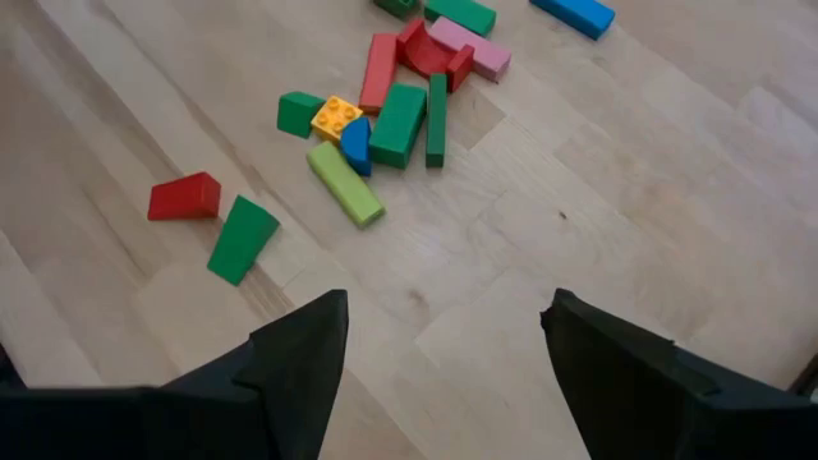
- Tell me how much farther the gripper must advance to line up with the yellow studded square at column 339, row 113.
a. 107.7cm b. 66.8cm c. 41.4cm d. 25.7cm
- d.
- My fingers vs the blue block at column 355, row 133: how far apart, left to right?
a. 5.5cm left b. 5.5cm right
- a.
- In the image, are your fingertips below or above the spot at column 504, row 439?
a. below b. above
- b.
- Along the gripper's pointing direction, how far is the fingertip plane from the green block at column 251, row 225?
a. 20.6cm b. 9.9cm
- a.
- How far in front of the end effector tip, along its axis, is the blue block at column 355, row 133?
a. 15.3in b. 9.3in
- b.
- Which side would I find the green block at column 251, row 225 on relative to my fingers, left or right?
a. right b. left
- b.
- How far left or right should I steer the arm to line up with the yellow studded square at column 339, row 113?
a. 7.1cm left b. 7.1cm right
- a.
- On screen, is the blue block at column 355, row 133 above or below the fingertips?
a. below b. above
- b.
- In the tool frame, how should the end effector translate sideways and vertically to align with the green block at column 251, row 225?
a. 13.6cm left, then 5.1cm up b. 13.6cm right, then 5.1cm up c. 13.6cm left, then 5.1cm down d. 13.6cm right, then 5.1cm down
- c.
